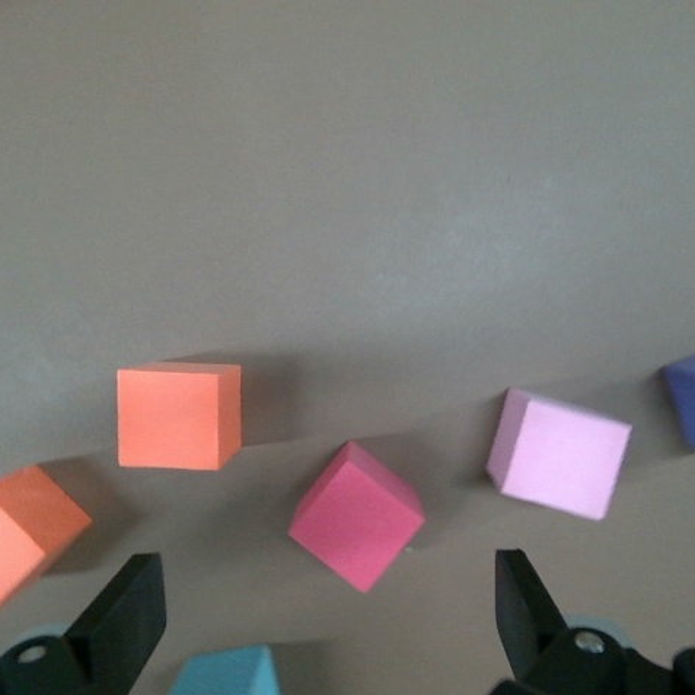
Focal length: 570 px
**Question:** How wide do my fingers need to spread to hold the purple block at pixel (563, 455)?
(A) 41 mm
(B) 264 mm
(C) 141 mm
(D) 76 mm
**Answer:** D

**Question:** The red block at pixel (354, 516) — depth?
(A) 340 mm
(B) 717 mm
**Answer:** A

